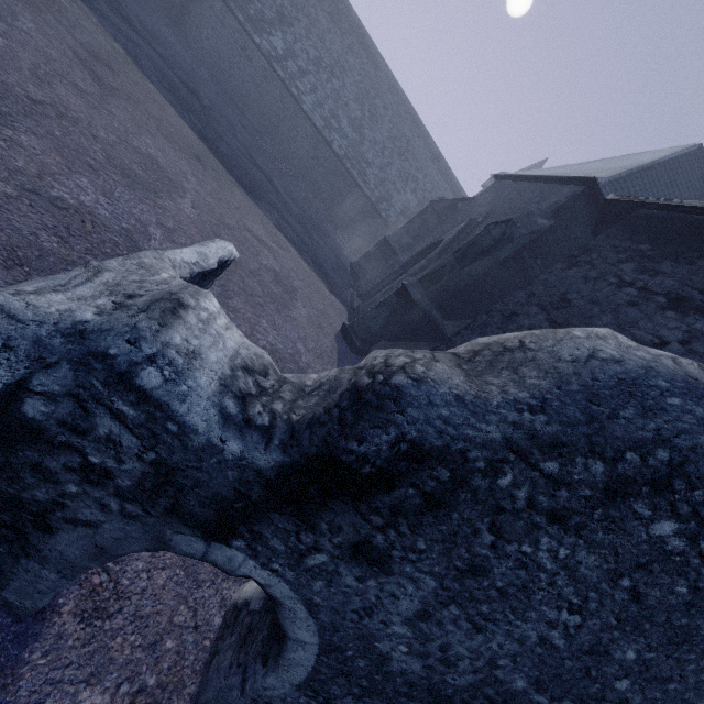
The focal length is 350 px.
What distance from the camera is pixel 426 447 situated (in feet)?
4.76

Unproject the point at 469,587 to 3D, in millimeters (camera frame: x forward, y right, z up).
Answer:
(1783, 593, -1195)

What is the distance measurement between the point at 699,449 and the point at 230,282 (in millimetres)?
6665

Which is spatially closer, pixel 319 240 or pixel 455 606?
pixel 455 606

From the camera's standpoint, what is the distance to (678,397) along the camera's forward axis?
1.46 m

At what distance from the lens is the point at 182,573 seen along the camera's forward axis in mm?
2924

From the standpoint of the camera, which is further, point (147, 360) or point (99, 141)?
point (99, 141)

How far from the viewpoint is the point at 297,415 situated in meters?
1.76

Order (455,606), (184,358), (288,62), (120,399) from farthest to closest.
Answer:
(288,62) > (455,606) > (184,358) > (120,399)

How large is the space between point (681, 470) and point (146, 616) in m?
3.38

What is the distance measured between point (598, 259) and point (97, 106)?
1020 centimetres

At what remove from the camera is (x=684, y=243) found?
6066mm

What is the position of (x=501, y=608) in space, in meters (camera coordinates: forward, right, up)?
(1.83, 0.77, -1.33)

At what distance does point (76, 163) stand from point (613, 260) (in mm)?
9356

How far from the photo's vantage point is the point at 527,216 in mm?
9477

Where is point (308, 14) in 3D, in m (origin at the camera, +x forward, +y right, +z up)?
(21.39, -2.64, 20.49)

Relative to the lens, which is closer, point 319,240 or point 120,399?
point 120,399

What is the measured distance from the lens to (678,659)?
1896 mm

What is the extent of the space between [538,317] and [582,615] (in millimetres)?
6356

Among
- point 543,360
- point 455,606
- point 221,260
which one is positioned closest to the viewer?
point 543,360

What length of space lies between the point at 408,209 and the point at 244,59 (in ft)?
41.9

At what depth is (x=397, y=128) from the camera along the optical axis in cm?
2486

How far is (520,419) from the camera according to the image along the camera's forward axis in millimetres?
1441
